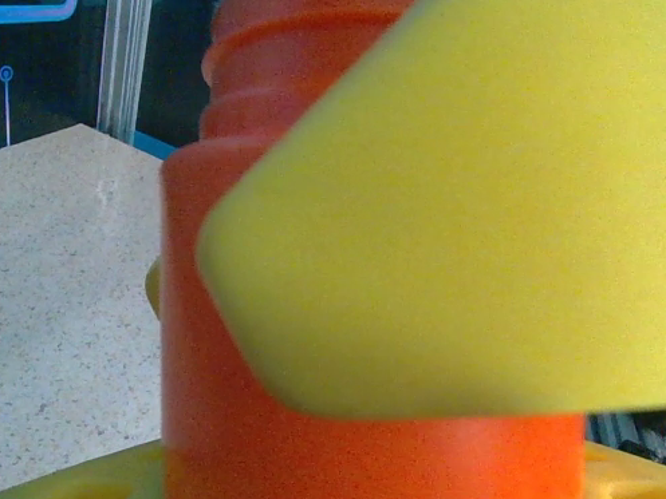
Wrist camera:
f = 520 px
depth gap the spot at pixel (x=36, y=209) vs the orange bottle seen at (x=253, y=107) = 49.8 centimeters.
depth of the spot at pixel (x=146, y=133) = 79.1 centimeters.
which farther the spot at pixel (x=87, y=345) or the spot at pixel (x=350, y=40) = The spot at pixel (x=87, y=345).
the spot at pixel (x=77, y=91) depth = 70.5 centimeters.
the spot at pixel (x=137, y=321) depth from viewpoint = 46.2 centimeters.
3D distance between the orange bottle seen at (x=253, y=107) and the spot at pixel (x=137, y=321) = 44.8 centimeters.
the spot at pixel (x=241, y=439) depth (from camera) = 5.0 centimeters.
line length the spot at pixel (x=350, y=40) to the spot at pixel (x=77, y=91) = 76.1 centimeters.
